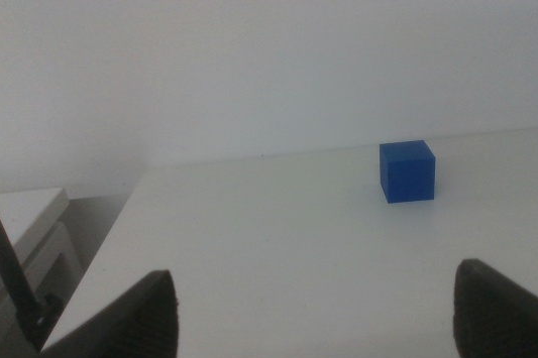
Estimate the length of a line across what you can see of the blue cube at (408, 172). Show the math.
True size ≈ 6.6 cm
Endpoints: (405, 142), (411, 201)
Size in the image = √((411 − 405)² + (201 − 142)²) = 59 px
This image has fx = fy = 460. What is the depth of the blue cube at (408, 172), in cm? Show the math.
Distance from the camera = focal length × true size / size in the image = 460 × 6.6 / 59 = 51.5 cm
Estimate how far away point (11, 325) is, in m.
0.460
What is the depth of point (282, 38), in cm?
56.9
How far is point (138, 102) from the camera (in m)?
0.598
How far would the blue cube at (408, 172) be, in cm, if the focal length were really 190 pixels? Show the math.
Distance from the camera = focal length × true size / size in the image = 190 × 6.6 / 59 = 21.3 cm
